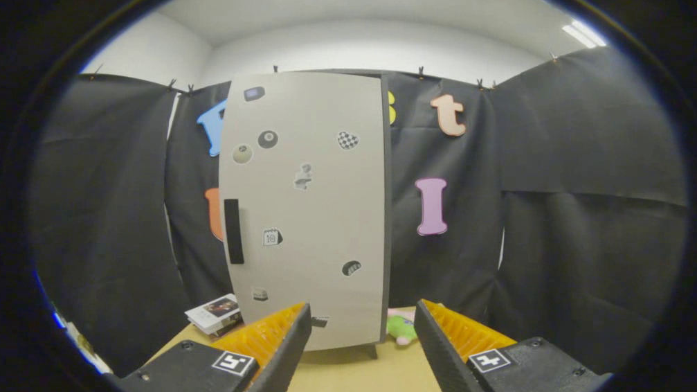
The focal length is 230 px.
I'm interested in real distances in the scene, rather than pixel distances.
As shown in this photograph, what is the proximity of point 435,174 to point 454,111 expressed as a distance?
411 mm

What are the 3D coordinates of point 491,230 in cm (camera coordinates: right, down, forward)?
(71.5, 17.5, 96.7)

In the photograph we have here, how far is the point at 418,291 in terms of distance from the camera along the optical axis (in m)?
0.967

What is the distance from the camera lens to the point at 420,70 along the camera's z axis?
101.1 cm

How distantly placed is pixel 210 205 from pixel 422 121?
1103 mm

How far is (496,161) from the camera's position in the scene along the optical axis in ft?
3.272

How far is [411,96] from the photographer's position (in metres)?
1.010

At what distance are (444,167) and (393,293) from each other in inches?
28.35

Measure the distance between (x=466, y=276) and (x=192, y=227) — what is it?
1.403 metres

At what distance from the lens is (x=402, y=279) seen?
0.966 m

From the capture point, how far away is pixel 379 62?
40.66 inches

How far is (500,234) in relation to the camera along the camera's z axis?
0.967 meters

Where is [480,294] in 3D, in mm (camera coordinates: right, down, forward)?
(707, 577, 947)

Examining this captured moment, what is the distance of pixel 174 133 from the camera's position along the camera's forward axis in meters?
0.902

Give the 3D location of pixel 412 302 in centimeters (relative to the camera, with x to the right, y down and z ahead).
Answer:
(31.4, 59.1, 96.7)

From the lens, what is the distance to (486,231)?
0.968 meters

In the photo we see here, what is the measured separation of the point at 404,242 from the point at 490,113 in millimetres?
952

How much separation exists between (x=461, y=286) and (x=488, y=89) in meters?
1.291
